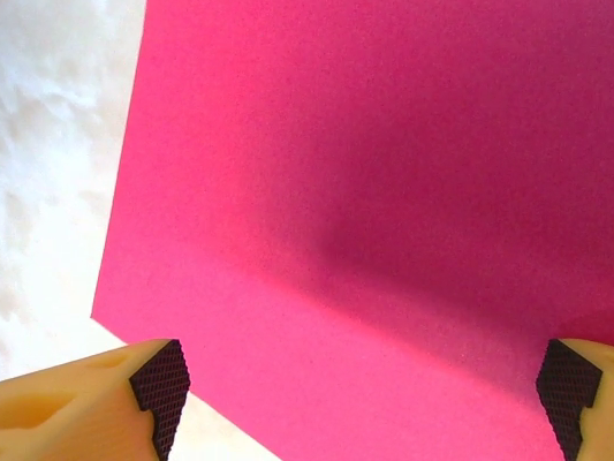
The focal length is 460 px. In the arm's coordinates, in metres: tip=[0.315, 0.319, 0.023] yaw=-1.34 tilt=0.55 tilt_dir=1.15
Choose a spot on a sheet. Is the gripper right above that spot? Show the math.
Sheet: pixel (434, 127)
Going straight down, the gripper lands at: (395, 332)
Error right in the picture: about 0.009 m
Error up in the picture: about 0.047 m
Picture right, in the arm's axes = (cos(yaw), sin(yaw)) = (cos(-1.34), sin(-1.34)) = (0.229, -0.973)
Picture up, in the arm's axes = (-sin(yaw), cos(yaw)) = (0.973, 0.229)
Move = error right * picture right + error up * picture up = 0.009 * (0.229, -0.973) + 0.047 * (0.973, 0.229) = (0.048, 0.002) m
Target = tip + move = (0.315, 0.319) + (0.048, 0.002) = (0.363, 0.321) m
Distance to move = sqrt(0.048^2 + 0.002^2) = 0.048 m
Lined up (within 0.02 m)? 0.048 >= 0.02, so no
